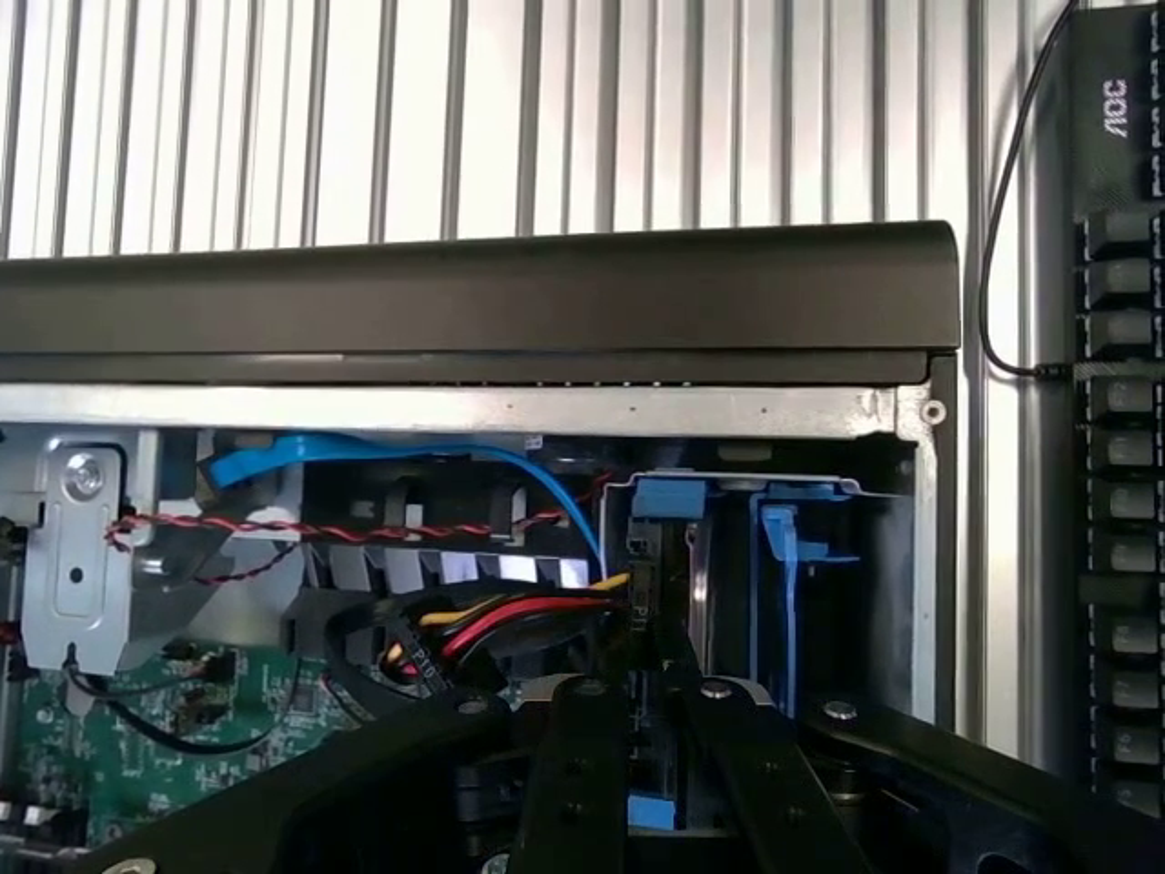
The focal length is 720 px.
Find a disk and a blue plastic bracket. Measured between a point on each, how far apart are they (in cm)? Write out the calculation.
Disk: pixel (659, 567), depth ~ 17.3 cm
Blue plastic bracket: pixel (668, 494), depth ~ 16.9 cm
Offset in the image plane ~ 1.8 cm
Depth offset = 17.3 - 16.9 = 0.4 cm
Distance = sqrt(offset in the image plane**2 + depth offset**2) = sqrt(1.8**2 + 0.4**2) = 1.8 cm
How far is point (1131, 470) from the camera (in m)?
0.260
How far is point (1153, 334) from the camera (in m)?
0.260
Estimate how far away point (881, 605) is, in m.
0.190
